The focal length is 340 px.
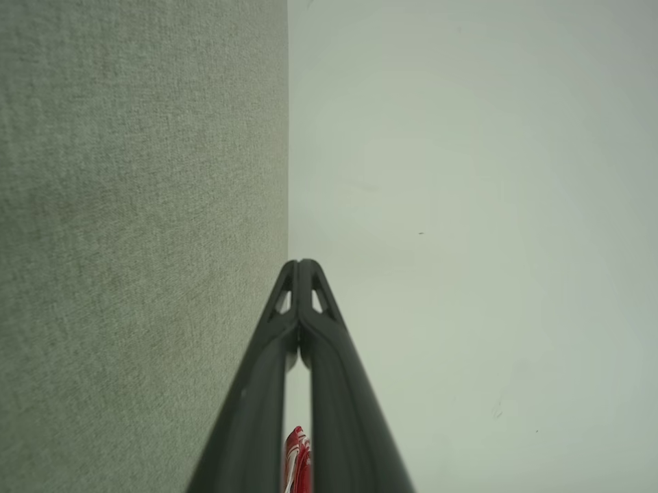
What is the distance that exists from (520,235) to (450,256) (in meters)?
0.078

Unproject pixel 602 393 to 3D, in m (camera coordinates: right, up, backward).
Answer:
(0.346, -0.187, -0.451)

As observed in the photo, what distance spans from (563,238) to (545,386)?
20.0 cm

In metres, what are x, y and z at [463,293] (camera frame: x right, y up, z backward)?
(0.166, -0.058, -0.438)

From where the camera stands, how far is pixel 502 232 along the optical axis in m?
0.403

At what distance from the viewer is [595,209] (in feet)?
1.275

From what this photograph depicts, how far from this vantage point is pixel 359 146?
38.3 cm

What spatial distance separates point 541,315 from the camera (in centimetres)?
43.2

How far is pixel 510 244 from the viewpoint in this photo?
0.407 m

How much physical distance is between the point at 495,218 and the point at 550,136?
98 millimetres

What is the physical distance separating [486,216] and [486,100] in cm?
12.4

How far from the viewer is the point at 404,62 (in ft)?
1.170

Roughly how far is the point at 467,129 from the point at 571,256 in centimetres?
19.6

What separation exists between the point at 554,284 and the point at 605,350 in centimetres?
10.9

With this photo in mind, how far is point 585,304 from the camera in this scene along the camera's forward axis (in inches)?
16.47

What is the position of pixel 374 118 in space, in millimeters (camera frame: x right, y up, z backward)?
(49, 140, -370)

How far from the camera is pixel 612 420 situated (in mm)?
469

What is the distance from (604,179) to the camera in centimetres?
37.3
